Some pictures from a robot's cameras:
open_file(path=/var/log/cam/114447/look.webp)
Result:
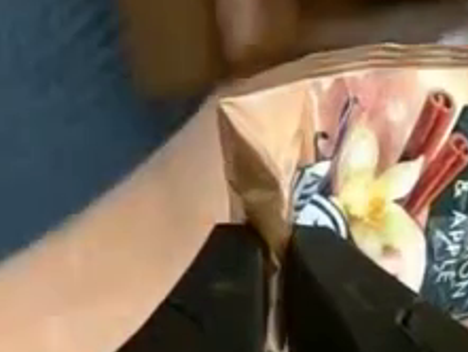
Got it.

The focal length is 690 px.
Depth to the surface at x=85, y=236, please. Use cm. Approximately 17.4cm
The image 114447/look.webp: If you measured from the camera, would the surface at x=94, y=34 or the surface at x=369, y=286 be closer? The surface at x=369, y=286
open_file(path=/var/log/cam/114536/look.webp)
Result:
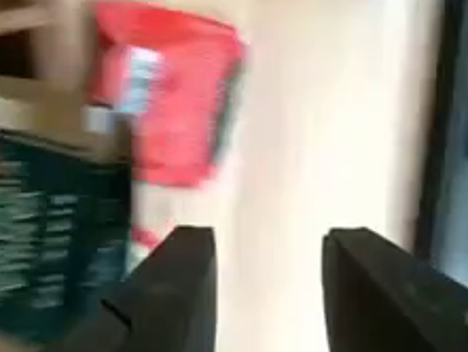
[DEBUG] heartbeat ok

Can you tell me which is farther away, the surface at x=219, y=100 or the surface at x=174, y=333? The surface at x=219, y=100
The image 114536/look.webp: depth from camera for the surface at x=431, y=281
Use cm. Approximately 8.4cm
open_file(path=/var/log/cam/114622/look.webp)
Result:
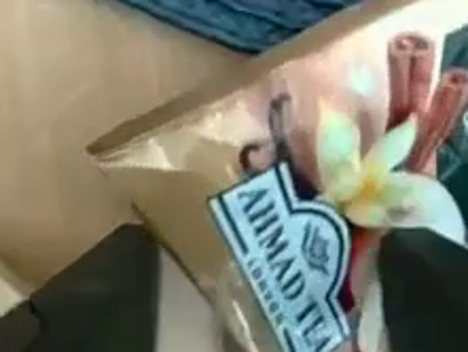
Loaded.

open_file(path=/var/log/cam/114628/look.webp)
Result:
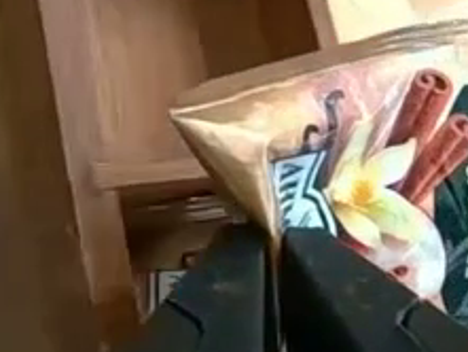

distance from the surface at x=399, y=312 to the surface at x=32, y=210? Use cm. Approximately 7.2cm
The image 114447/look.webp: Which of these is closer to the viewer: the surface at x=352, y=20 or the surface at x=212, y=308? The surface at x=212, y=308
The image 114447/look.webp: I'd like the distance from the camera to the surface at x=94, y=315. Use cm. Approximately 17.7cm
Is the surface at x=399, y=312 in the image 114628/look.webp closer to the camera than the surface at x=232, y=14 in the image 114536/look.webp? Yes
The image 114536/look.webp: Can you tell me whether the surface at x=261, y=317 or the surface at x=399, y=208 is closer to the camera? The surface at x=261, y=317
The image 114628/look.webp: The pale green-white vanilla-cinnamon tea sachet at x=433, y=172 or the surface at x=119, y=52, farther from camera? The surface at x=119, y=52
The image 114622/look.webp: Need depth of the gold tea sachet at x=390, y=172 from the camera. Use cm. Approximately 9.4cm
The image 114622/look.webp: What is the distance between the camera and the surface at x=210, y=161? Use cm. Approximately 8.8cm
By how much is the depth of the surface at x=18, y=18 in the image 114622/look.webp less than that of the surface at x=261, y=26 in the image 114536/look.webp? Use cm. 19.8cm
